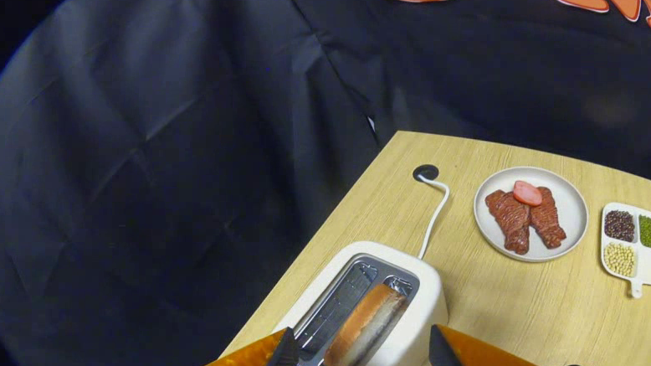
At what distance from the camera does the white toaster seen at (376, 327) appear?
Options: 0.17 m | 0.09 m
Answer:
0.17 m
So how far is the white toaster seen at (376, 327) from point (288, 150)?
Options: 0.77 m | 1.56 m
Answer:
0.77 m
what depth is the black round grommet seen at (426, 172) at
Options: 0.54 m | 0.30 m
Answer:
0.54 m
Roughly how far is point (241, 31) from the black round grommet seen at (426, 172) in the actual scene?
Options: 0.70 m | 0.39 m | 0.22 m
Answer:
0.70 m
